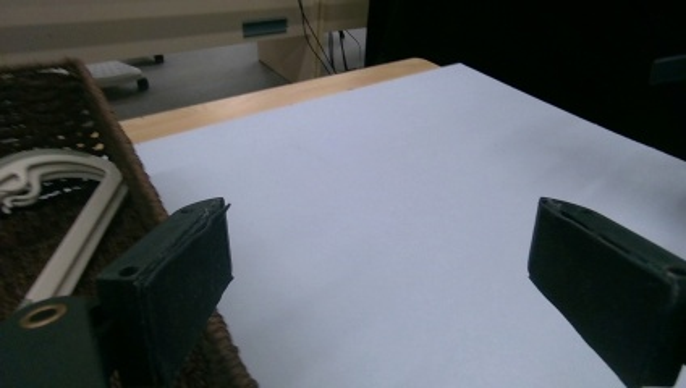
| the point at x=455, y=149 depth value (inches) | 17.6 |
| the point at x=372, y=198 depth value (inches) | 14.1 |
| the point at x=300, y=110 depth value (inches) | 18.9 |
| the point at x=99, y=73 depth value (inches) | 60.0 |
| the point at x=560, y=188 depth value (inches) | 15.9 |
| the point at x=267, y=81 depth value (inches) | 74.4 |
